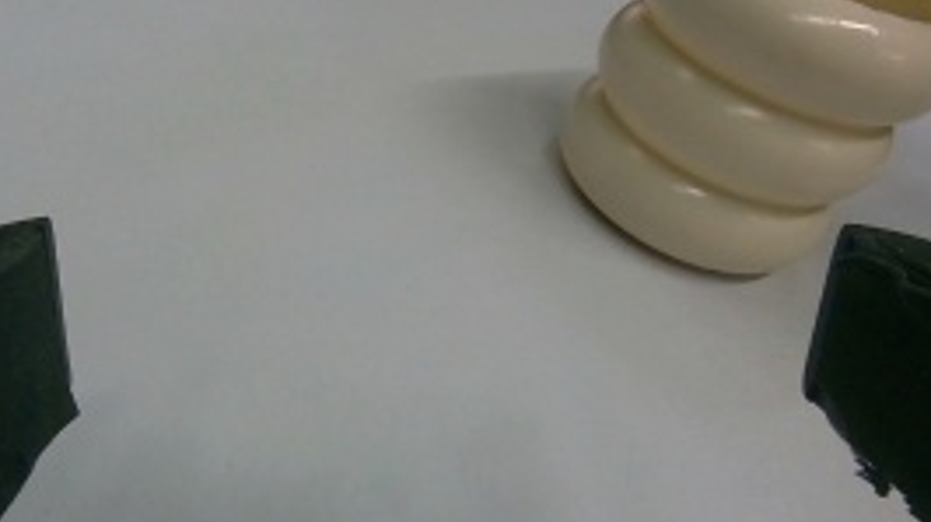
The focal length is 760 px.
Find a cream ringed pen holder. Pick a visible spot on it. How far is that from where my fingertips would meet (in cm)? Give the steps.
Where the fingertips would meet: pixel (428, 271), depth ≈ 11.4 cm
Cream ringed pen holder: pixel (757, 85), depth ≈ 22.5 cm
Ahead = object depth - fingertip depth = 22.5 - 11.4 = 11.1 cm
Right of the fingertips ≈ 10.7 cm
Down from the fingertips ≈ -4.8 cm
Straight-line distance = sqrt(ahead^2 + right^2 + down^2) = sqrt(11.1^2 + 10.7^2 + (-4.8)^2) = 16.1 cm
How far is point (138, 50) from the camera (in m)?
0.280
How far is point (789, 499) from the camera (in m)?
0.203
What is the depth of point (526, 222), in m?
0.264
